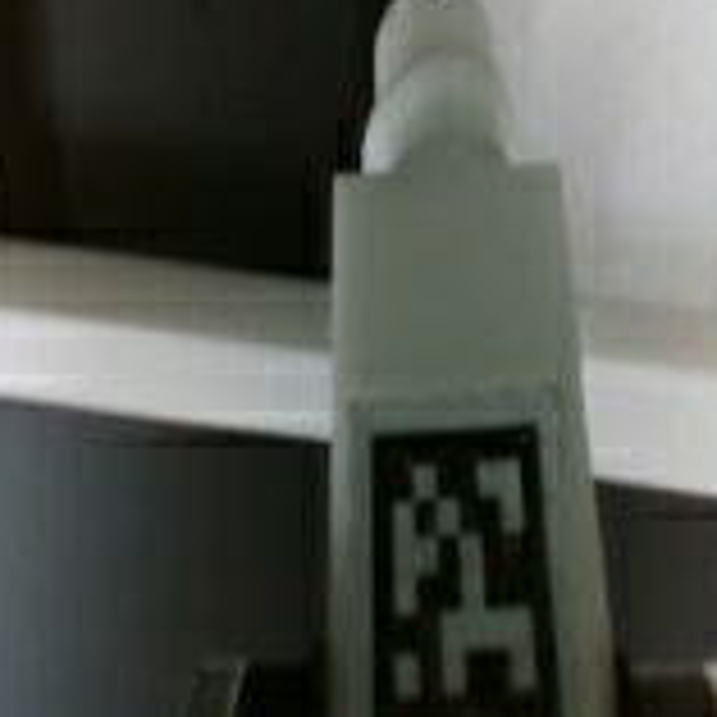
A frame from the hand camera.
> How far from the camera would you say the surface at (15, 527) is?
32.4 cm
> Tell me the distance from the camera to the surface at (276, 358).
25.0 cm
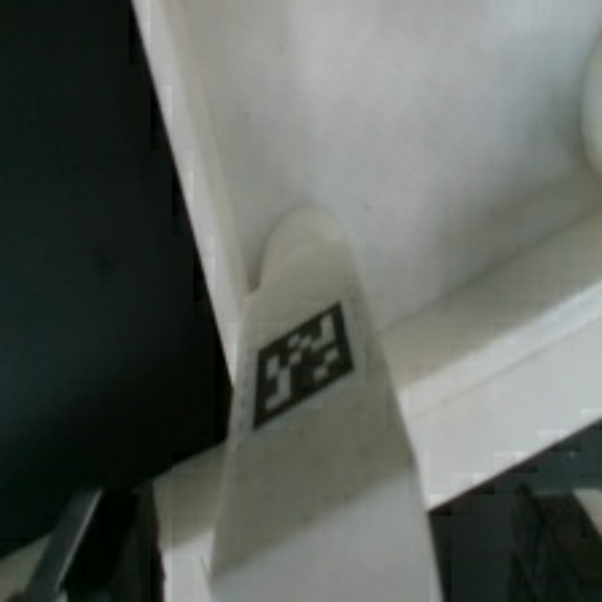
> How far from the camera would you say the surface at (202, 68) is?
13.3 cm
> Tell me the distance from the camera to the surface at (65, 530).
7.2 cm
